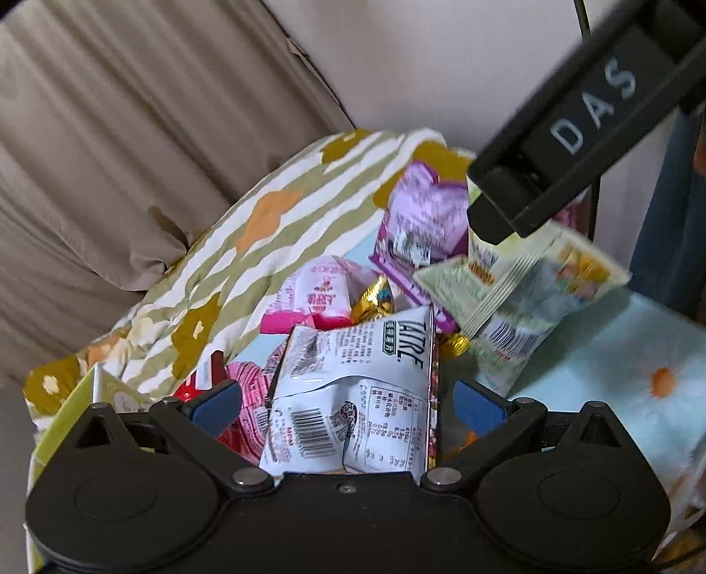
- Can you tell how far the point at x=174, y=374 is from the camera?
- 781 millimeters
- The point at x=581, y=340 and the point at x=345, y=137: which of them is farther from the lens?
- the point at x=345, y=137
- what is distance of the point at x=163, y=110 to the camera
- 1002 millimeters
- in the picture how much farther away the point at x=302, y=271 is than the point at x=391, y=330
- 123 millimeters
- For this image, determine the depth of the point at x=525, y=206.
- 64 millimeters
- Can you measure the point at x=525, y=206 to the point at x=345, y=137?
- 1158 millimeters
